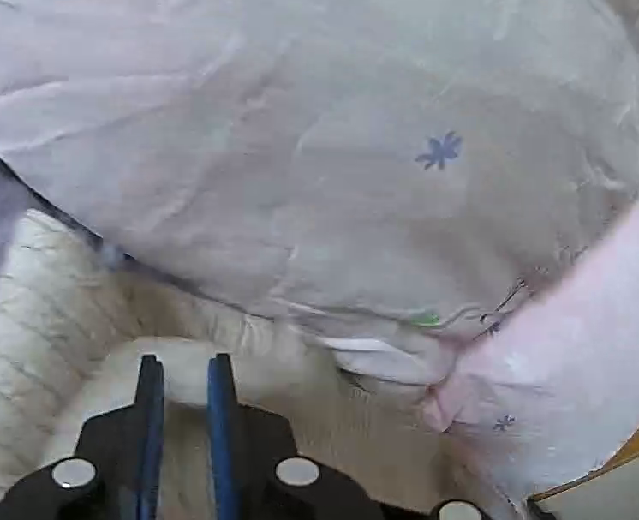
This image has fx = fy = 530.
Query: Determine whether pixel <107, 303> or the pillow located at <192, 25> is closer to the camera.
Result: The pillow located at <192, 25>.
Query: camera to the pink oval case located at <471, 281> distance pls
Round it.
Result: I can't answer that: there isn't a pink oval case in the photo.
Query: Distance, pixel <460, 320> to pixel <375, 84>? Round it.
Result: They're about 8 inches apart.
